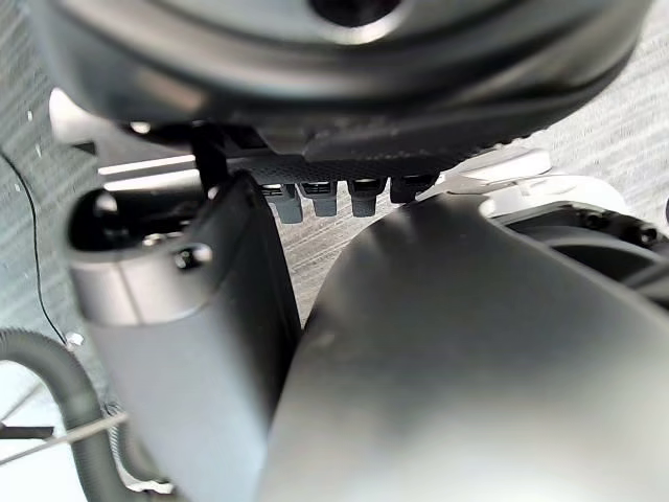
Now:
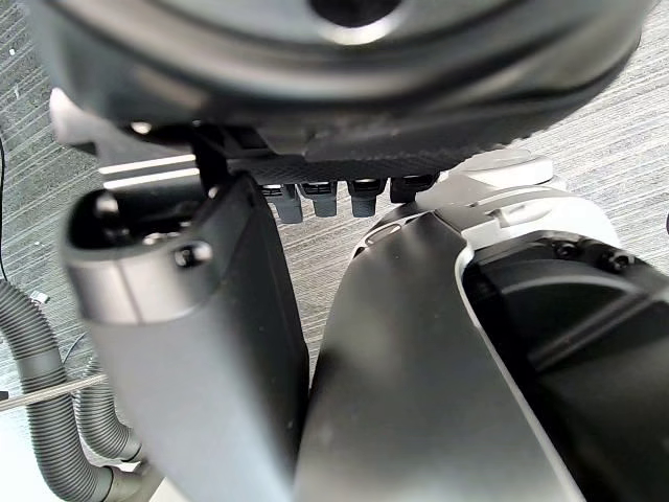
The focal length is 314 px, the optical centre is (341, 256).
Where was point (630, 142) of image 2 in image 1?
[632, 130]
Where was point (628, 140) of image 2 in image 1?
[630, 128]
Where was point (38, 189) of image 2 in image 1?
hidden
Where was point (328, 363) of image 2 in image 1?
on the gripper
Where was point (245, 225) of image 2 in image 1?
on the gripper
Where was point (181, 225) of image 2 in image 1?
on the gripper
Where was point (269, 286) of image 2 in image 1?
on the gripper
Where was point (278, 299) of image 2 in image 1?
on the gripper
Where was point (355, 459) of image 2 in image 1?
out of view
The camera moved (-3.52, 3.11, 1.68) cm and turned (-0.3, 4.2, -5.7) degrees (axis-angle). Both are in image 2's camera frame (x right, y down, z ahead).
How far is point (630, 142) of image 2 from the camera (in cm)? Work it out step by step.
Match in image 1: (632, 130)
Lens distortion: small
Corrected for the turn = (632, 130) rotated by (0.3, -4.2, 5.7) degrees = (603, 163)
Shift in x = 603 - 630 = -27 px
Pixels from centre = 603 - 341 = 262 px
Depth = (focal length × move right - pixels from centre × move ahead) / shift = (314 × (-3.52) - 262 × 1.68) / (-27) = (-1105.28 - 440.16) / (-27) = -1545.44 / (-27) = 57.2 cm
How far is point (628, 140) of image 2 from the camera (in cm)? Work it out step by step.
Match in image 1: (630, 128)
Lens distortion: small
Corrected for the turn = (630, 128) rotated by (0.3, -4.2, 5.7) degrees = (601, 161)
Shift in x = 601 - 628 = -27 px
Pixels from centre = 601 - 341 = 260 px
Depth = (focal length × move right - pixels from centre × move ahead) / shift = (314 × (-3.52) - 260 × 1.68) / (-27) = (-1105.28 - 436.8) / (-27) = -1542.08 / (-27) = 57.1 cm
